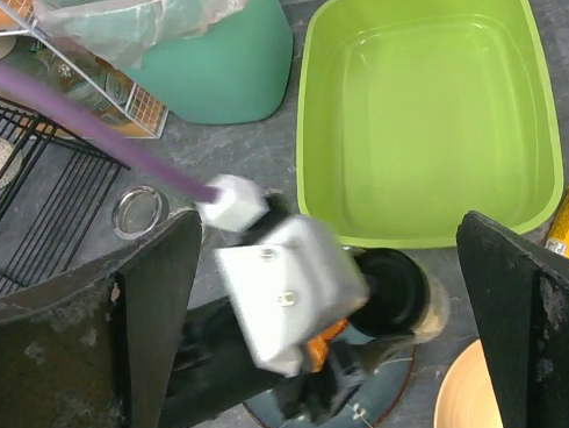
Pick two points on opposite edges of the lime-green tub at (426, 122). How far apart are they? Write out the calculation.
Physical size ≈ 28.1 cm
Edge pixels: (298, 126), (551, 96)
Apparent size = √((551 − 298)² + (126 − 96)²) = 255 px
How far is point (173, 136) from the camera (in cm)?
69.6
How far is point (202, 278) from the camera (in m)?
0.586
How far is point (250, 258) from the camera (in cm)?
18.3
